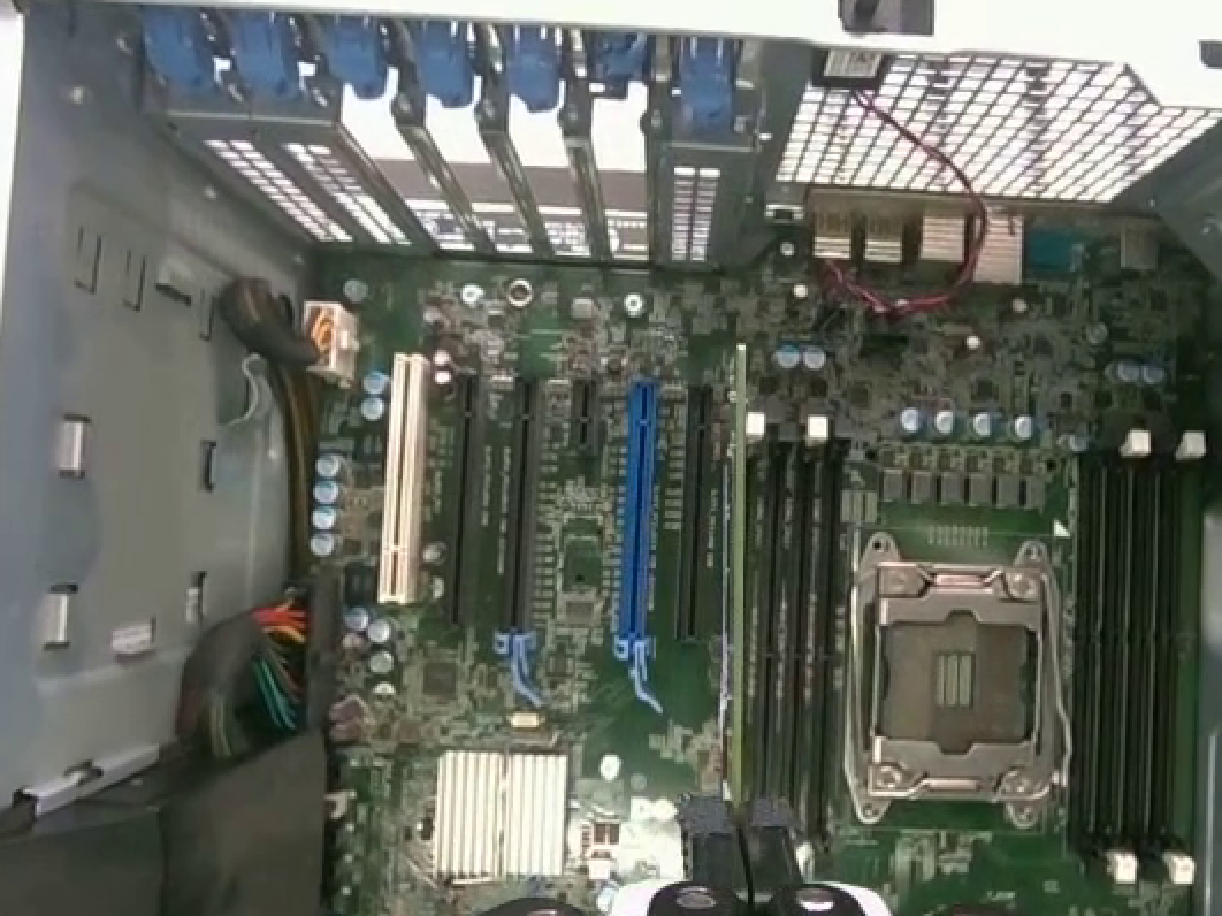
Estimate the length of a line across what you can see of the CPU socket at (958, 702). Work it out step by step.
Actual size ~ 8.3 cm
Edges: (955, 800), (963, 565)
Size in pixels = sqrt((963 - 955)**2 + (800 - 565)**2) = 235 px
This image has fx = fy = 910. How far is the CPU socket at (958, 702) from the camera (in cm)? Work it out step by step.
Distance from the camera = focal length * actual size / size in pixels = 910 * 8.3 / 235 = 32.1 cm
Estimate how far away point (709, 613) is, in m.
0.323
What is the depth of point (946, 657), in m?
0.323
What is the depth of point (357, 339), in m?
0.325
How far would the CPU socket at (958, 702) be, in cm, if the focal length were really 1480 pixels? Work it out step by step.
Distance from the camera = focal length * actual size / size in pixels = 1480 * 8.3 / 235 = 52.3 cm
